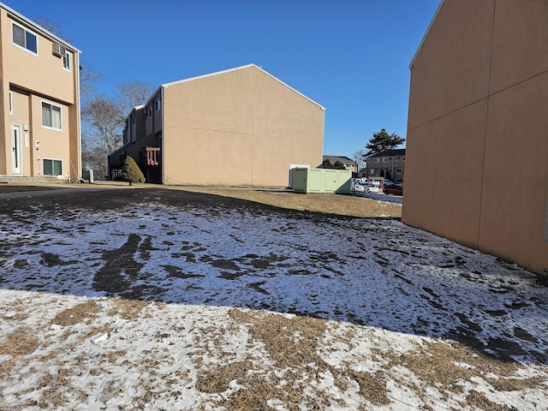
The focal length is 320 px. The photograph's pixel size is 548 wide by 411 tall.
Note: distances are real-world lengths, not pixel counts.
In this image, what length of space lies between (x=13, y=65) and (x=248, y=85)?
49.3 feet

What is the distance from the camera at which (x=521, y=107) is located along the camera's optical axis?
19.3ft

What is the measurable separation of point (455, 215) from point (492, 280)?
326 centimetres

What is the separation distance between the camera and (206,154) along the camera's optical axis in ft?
78.0

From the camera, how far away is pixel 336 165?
142 ft

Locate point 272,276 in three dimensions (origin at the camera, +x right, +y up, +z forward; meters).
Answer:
(-0.02, -1.03, 4.57)

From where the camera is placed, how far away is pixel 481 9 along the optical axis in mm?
7348

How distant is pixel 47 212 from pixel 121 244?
310cm

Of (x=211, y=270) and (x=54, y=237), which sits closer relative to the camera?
(x=211, y=270)

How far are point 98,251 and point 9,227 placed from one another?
232cm

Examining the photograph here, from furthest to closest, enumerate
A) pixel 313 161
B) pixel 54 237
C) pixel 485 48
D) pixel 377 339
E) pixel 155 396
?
pixel 313 161, pixel 485 48, pixel 54 237, pixel 377 339, pixel 155 396

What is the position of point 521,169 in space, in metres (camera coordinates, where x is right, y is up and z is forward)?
(4.56, 0.66, 5.84)

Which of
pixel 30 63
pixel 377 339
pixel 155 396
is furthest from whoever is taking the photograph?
pixel 30 63

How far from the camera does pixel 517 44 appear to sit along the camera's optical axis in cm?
604

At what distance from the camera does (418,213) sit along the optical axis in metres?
10.6

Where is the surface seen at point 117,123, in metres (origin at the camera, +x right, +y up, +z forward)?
(-21.33, 11.16, 43.19)

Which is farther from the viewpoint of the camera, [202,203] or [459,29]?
[202,203]

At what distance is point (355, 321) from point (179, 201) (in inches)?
330

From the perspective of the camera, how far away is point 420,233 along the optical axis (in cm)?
964

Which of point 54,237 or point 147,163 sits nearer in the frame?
point 54,237

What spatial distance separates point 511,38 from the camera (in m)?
6.23

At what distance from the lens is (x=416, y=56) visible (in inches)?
440

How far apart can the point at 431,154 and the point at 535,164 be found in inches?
167
